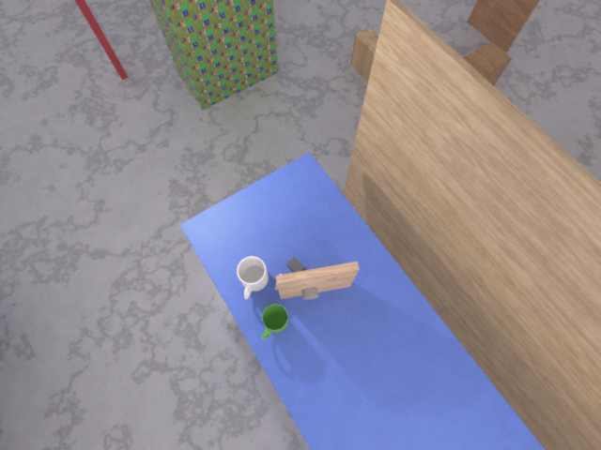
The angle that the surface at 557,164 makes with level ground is 90°.
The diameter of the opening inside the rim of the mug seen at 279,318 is 7 cm.
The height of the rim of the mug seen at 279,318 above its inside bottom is 9 cm.
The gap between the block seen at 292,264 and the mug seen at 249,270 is 7 cm.
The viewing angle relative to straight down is 23°.
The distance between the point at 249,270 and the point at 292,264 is 14 cm.
